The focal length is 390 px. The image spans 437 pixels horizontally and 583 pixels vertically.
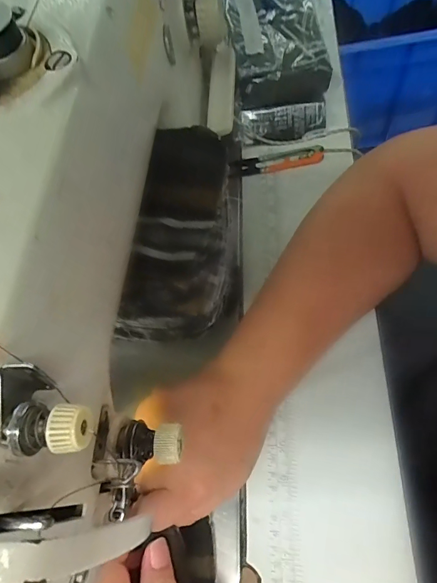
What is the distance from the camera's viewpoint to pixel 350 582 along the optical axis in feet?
0.819

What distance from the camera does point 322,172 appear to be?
1.293 feet

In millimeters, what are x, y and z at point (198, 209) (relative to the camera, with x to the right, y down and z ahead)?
(-13, -55, 265)

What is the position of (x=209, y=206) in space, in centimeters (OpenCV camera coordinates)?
(-0.6, -5.7, 26.5)

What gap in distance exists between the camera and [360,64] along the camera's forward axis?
549mm

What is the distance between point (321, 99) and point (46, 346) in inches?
14.56

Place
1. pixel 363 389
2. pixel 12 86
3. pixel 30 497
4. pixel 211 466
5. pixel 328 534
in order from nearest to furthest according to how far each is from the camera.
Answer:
pixel 30 497 → pixel 12 86 → pixel 211 466 → pixel 328 534 → pixel 363 389

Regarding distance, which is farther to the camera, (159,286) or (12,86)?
(159,286)

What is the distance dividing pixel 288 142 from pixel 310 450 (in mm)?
304

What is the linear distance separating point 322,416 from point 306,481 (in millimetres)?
50

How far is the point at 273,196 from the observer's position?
39.5 centimetres

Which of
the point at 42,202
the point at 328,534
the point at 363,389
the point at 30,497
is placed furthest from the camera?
the point at 363,389

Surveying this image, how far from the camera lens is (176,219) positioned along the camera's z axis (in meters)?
0.264

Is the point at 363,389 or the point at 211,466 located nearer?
the point at 211,466

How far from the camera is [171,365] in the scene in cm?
33.4

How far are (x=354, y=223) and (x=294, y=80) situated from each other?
174 millimetres

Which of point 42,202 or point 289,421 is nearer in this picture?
point 42,202

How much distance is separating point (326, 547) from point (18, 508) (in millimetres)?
227

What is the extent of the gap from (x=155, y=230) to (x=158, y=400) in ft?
0.369

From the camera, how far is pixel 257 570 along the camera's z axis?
10.41 inches

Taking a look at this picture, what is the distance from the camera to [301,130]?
15.98 inches

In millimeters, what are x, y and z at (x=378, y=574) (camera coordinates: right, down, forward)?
(110, 195, 247)

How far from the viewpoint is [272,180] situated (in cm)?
40.3
